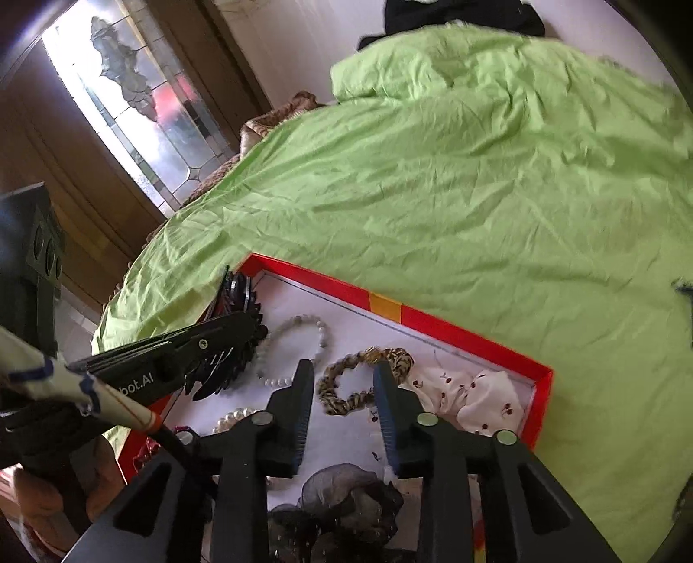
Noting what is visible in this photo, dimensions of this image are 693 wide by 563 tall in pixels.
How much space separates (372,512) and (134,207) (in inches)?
37.61

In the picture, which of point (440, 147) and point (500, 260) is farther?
point (440, 147)

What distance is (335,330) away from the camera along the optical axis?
19.9cm

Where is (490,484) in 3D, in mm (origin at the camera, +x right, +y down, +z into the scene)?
(42, 53, 53)

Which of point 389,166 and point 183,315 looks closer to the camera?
point 183,315

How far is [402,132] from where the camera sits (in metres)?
0.295

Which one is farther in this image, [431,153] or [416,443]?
[431,153]

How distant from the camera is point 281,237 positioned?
0.276m

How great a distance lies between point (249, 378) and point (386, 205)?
0.213 m

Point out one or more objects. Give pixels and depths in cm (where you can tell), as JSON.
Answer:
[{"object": "dark sheer scrunchie", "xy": [347, 499], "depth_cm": 9.5}, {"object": "grey bead bracelet", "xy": [298, 341]}, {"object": "leopard scrunchie", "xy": [363, 380], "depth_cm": 17.2}, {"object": "glass door", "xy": [142, 109]}, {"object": "white cherry-print scrunchie", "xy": [471, 398], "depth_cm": 11.6}]

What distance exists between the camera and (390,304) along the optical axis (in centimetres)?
17.4

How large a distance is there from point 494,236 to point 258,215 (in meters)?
0.264

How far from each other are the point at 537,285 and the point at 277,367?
0.710 ft

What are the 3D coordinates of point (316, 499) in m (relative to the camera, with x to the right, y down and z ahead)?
(-0.012, 0.098, 0.102)

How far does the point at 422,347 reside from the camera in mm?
174

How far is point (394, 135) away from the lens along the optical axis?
30.0 centimetres

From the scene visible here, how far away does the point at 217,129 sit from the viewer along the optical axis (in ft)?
2.436

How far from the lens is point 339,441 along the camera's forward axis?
15.3cm
